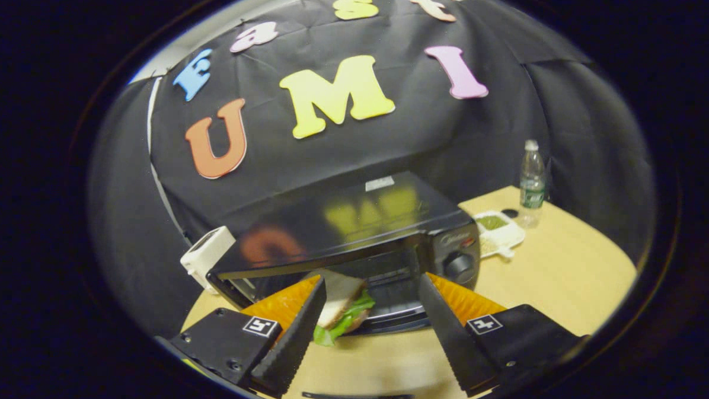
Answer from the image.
Operator: With the sandwich @ [342, 306] as zero, what's the depth of pixel [312, 130]? Measure in centimetres. Leave out the unit.
Robot: 35.9
Operator: Compute the depth of the white tray @ [498, 230] in camera coordinates. Measure in centimetres. Leave out the unit.
Robot: 34.0
Operator: So which is further, pixel [372, 156] or pixel [434, 247]?
Robot: pixel [372, 156]
Operator: Of pixel [464, 317] and pixel [397, 289], which one is farther from the camera?
Robot: pixel [397, 289]
